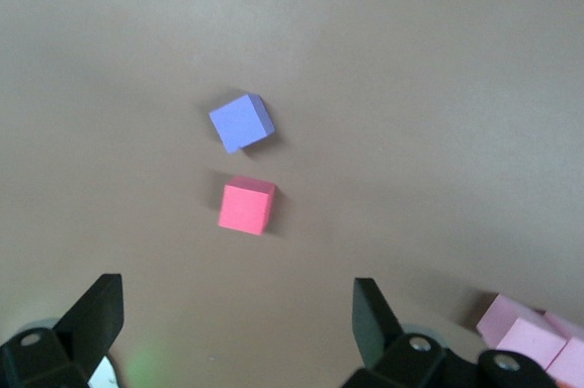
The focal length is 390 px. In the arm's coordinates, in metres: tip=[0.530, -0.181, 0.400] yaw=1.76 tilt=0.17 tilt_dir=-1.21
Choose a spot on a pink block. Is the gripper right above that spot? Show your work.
Pink block: pixel (247, 200)
Spot straight below the gripper: (303, 160)
Error right in the image ≈ -0.070 m
Error up in the image ≈ -0.047 m
Image right, in the arm's axes = (cos(yaw), sin(yaw)) = (cos(1.76), sin(1.76)) = (-0.188, 0.982)
Image up, in the arm's axes = (-sin(yaw), cos(yaw)) = (-0.982, -0.188)
Move = error right × image right + error up × image up = -0.070 × (-0.188, 0.982) + (-0.047) × (-0.982, -0.188) = (0.059, -0.060) m
Target = tip + move = (0.530, -0.181) + (0.059, -0.060) = (0.589, -0.241) m
Distance to move = √(0.059² + (-0.060)²) = 0.084 m
Lined up (within 0.02 m)? 0.084 ≥ 0.02, so no
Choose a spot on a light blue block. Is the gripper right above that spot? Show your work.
Light blue block: pixel (243, 122)
Spot straight below the gripper: (303, 160)
Error right in the image ≈ -0.073 m
Error up in the image ≈ 0.057 m
Image right, in the arm's axes = (cos(yaw), sin(yaw)) = (cos(1.76), sin(1.76)) = (-0.188, 0.982)
Image up, in the arm's axes = (-sin(yaw), cos(yaw)) = (-0.982, -0.188)
Move = error right × image right + error up × image up = -0.073 × (-0.188, 0.982) + 0.057 × (-0.982, -0.188) = (-0.042, -0.082) m
Target = tip + move = (0.530, -0.181) + (-0.042, -0.082) = (0.488, -0.263) m
Distance to move = √((-0.042)² + (-0.082)²) = 0.092 m
Lined up (within 0.02 m)? 0.092 ≥ 0.02, so no
